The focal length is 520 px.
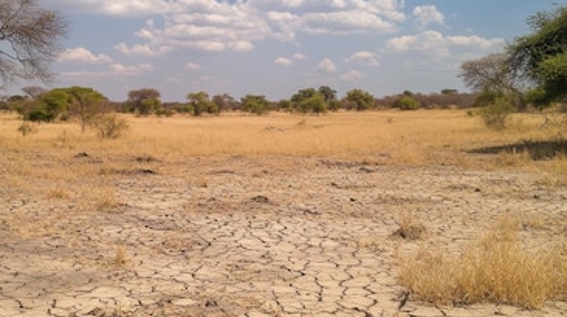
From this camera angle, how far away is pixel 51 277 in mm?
5336

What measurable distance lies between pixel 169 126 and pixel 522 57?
2588cm

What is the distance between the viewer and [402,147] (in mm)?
21658

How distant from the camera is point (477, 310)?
4.84m

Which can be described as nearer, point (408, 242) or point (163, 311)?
point (163, 311)

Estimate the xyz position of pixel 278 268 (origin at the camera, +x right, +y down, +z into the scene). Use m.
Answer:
(-0.08, 1.24, 6.00)

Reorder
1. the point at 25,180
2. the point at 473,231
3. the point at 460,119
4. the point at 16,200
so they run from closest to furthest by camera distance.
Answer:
the point at 473,231, the point at 16,200, the point at 25,180, the point at 460,119

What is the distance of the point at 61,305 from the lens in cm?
457

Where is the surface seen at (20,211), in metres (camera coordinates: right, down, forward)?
(-4.55, 0.92, 8.56)

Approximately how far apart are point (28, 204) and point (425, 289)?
284 inches

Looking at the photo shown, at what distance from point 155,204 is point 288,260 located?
13.3 feet

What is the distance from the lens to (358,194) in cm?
1115

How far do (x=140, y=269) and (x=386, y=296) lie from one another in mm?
2619

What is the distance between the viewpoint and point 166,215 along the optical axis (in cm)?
869

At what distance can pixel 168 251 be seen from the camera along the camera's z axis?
653 cm

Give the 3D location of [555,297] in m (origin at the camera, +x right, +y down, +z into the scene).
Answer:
(2.40, 1.24, 5.12)

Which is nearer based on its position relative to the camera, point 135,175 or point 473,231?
point 473,231

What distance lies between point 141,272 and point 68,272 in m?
0.80

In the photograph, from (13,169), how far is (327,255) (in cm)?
1062

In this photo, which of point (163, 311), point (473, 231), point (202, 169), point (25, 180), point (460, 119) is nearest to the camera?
point (163, 311)

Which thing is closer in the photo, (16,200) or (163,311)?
(163,311)

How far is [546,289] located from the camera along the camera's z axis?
5060 millimetres

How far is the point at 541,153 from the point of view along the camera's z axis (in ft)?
58.4
